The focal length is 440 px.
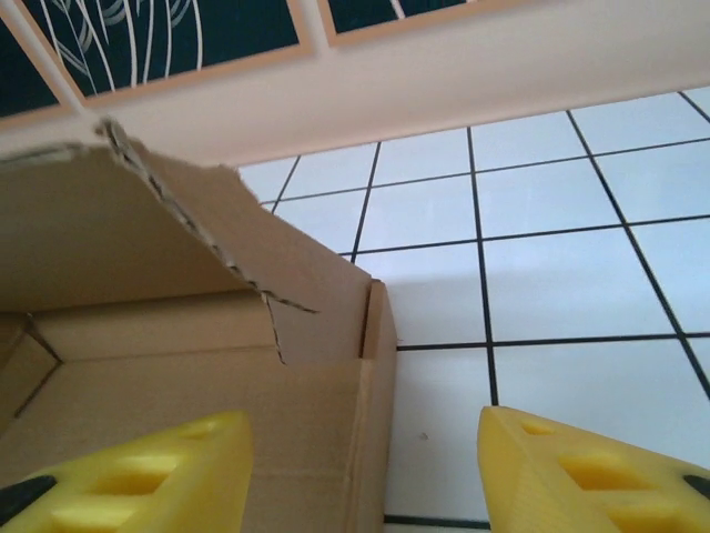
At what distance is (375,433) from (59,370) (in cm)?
27.0

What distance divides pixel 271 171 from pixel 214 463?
47.8cm

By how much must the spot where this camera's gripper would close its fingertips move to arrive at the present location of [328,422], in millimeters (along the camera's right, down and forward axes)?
(-17, 51, 156)

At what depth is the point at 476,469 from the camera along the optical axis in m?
0.21

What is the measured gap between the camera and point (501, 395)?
0.771 feet

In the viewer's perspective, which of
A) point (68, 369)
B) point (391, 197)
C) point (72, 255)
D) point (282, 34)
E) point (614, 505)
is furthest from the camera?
point (282, 34)

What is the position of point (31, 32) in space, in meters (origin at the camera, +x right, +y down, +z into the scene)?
(-0.389, -0.287, 0.524)

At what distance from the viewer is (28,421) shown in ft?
0.99

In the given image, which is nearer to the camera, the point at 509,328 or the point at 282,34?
the point at 509,328

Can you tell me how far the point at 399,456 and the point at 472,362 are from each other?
6.9 cm

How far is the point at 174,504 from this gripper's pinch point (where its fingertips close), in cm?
4.4

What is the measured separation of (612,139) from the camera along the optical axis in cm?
38.8

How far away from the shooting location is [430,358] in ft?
0.87

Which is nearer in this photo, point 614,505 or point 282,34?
point 614,505

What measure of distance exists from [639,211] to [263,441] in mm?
299

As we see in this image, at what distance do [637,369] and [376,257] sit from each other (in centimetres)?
19.0

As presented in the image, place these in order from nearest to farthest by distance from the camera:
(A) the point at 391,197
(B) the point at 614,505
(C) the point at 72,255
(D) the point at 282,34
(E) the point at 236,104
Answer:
(B) the point at 614,505 → (C) the point at 72,255 → (A) the point at 391,197 → (D) the point at 282,34 → (E) the point at 236,104

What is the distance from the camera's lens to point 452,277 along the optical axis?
0.31 m

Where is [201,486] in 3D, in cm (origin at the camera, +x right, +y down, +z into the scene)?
(-2.3, 3.3, 6.6)

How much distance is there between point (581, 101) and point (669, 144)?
0.443 feet

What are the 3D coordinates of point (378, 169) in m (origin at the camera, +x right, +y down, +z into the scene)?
(0.025, -0.106, 0.457)

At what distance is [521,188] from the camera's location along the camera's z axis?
36.8 centimetres

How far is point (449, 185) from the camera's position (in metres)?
0.40

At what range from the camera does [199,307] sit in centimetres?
28.6

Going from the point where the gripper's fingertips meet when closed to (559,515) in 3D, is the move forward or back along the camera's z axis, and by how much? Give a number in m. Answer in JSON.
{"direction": "back", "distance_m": 0.035}

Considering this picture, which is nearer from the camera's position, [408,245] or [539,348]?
[539,348]

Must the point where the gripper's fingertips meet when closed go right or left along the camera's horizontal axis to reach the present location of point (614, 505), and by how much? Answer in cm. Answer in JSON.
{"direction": "right", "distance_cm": 3.2}
